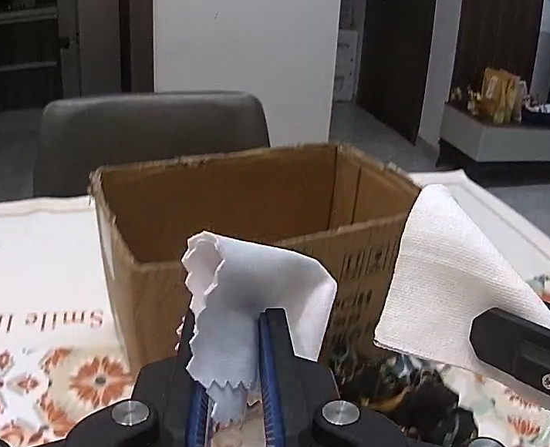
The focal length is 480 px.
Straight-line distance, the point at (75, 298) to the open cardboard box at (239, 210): 0.189 m.
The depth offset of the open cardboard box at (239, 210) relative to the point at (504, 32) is -1.999 m.
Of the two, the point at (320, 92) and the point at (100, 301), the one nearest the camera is the point at (100, 301).
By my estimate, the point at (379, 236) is 0.313 m from the camera.
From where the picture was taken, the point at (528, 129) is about 2.337 m away.
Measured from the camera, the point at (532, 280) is 0.523 m away.
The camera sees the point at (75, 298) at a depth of 0.443 m.
